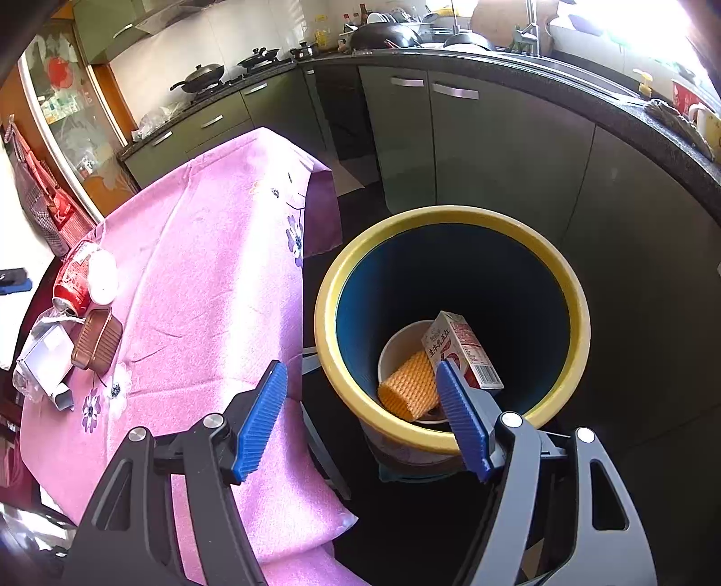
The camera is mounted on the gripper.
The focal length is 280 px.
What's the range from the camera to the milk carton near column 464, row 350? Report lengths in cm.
26.7
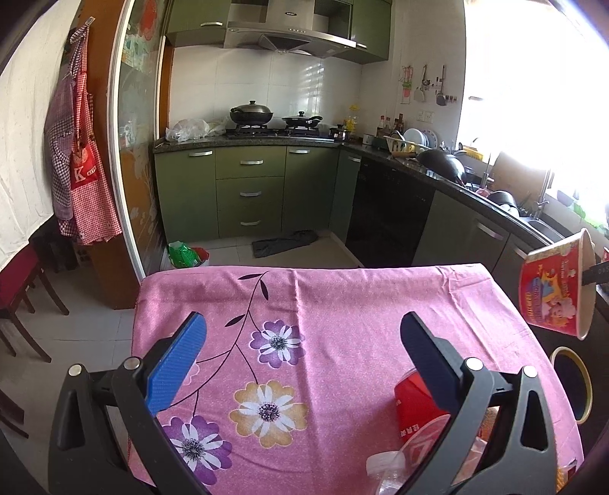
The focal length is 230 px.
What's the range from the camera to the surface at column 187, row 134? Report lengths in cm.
133.2
